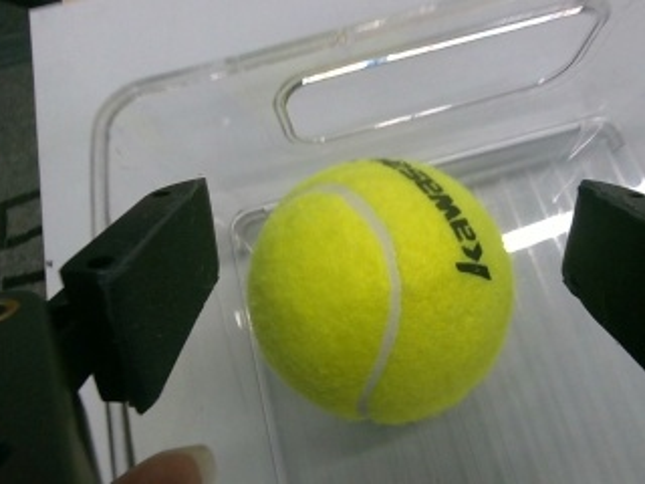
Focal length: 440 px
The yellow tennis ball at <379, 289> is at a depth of 82 millimeters.
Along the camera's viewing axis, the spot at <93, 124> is 191 millimeters out.
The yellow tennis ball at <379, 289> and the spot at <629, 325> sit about 48 millimeters from each other.
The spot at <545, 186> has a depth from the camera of 149 millimeters.
